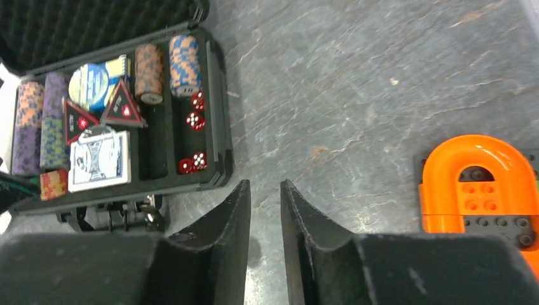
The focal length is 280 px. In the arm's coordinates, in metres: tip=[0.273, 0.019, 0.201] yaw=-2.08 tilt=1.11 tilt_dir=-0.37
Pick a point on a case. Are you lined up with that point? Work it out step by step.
Case: at (60, 34)
Where the gripper would land if lowered vertically: (309, 198)
Gap right in the image ≈ -0.351 m
Gap up in the image ≈ 0.238 m
Image right, in the arm's axes = (cos(yaw), sin(yaw)) = (cos(-2.08), sin(-2.08)) = (-0.487, -0.873)
Image up, in the arm's axes = (-sin(yaw), cos(yaw)) = (0.873, -0.487)
Move = gap right × image right + gap up × image up = -0.351 × (-0.487, -0.873) + 0.238 × (0.873, -0.487) = (0.379, 0.191) m
New position = tip + move = (0.273, 0.019) + (0.379, 0.191) = (0.652, 0.210) m
Length of the move = √(0.379² + 0.191²) = 0.424 m
Lined up (within 0.02 m)? 0.424 ≥ 0.02, so no
